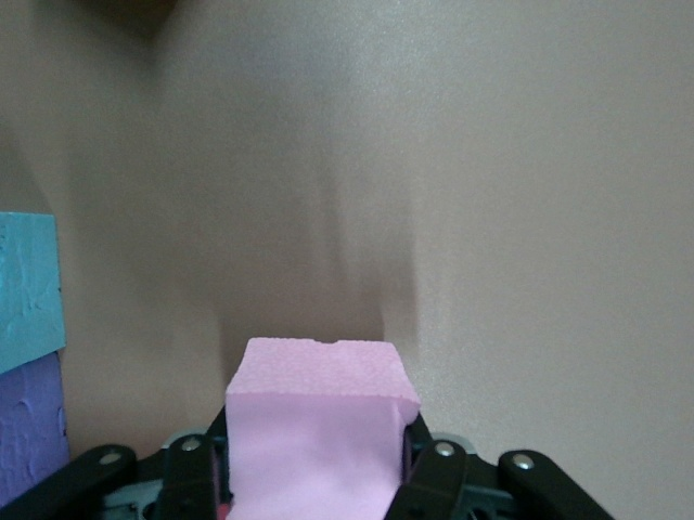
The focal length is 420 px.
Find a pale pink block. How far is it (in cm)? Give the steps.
Location: (319, 412)
Opposite edges: (228, 429), (403, 429)
Apparent span = 403 - 228 = 175 px
Actual span: about 5.2 cm
Distance from the camera = focal length * actual span / apparent span = 420 * 5.2 / 175 = 12.5 cm
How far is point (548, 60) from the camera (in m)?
0.18
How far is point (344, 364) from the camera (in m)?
0.15
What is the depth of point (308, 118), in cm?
18.1
